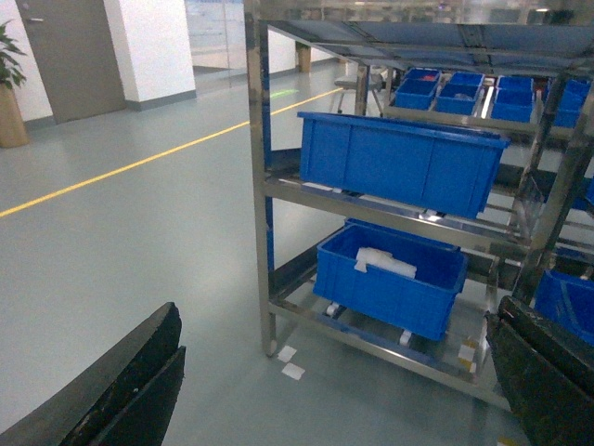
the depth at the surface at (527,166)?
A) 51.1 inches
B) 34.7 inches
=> A)
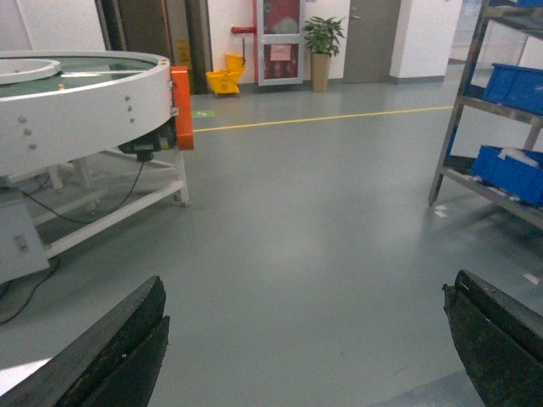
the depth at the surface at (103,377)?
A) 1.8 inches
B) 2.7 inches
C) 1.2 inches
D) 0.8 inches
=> B)
